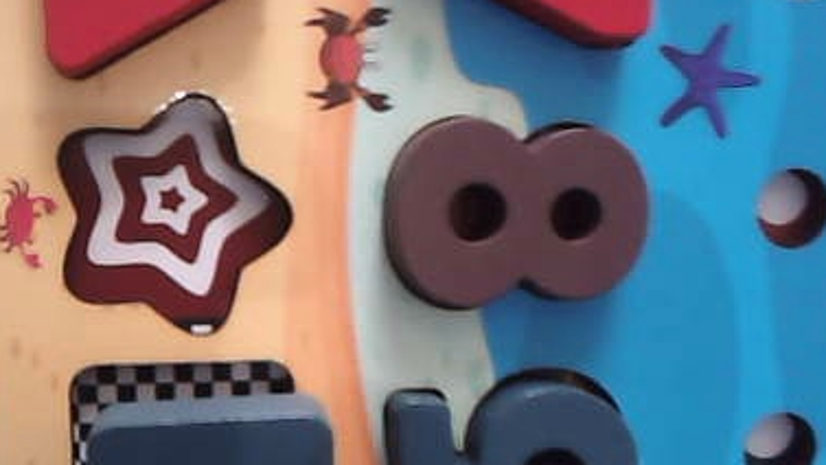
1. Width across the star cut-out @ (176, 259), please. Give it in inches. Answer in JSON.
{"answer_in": 1.3}
